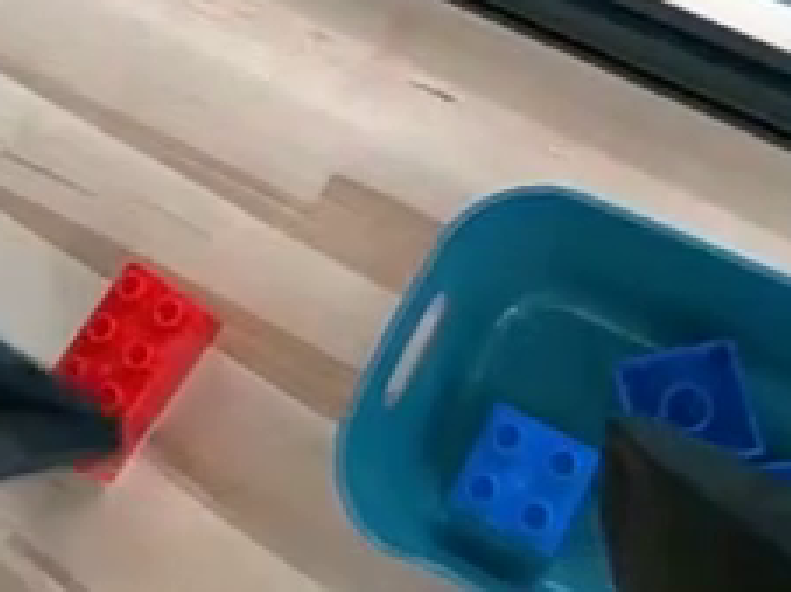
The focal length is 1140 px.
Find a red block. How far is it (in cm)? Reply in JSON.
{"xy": [148, 331], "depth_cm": 35.8}
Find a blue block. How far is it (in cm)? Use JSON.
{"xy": [530, 471], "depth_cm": 31.0}
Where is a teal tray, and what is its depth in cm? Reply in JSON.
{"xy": [561, 285], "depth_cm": 33.5}
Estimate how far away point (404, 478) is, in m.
0.316
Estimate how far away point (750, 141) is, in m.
0.344
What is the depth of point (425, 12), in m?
0.388
